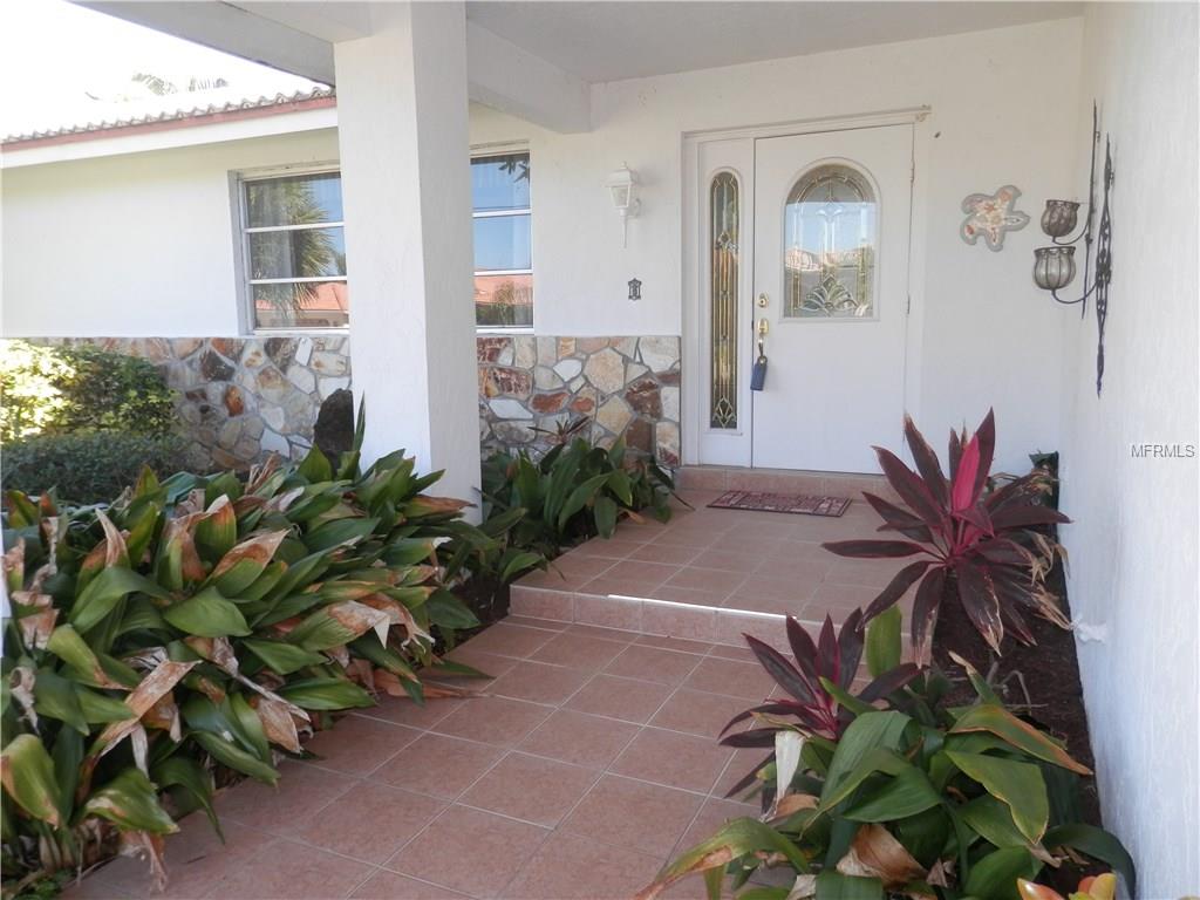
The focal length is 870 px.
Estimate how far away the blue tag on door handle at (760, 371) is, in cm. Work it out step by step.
Opposite edges: (761, 354), (757, 391)
True size ~ 23.4 cm
Size in the image = sqrt((761 - 757)**2 + (391 - 354)**2) = 37 px
Depth = focal length * true size / size in the image = 870 * 23.4 / 37 = 550.2 cm
